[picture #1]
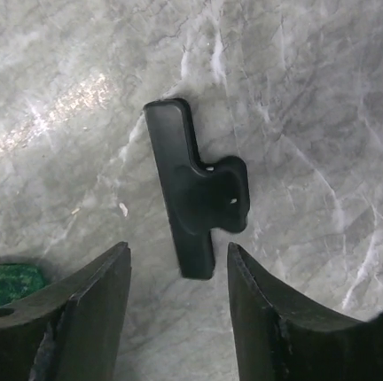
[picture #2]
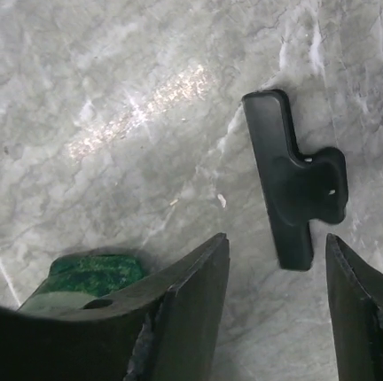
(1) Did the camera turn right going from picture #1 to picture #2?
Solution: No.
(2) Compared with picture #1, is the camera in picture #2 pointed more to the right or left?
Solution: Left.
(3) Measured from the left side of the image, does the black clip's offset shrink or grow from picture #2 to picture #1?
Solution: Shrink.
